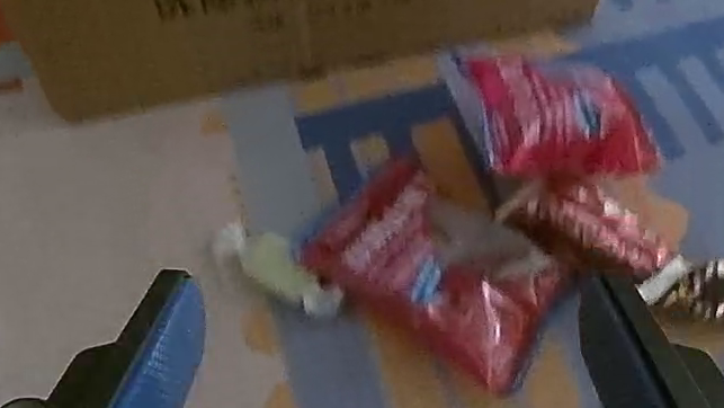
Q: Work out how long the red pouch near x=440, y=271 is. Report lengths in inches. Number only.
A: 2.9
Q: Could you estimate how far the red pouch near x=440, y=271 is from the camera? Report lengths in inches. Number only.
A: 8.2
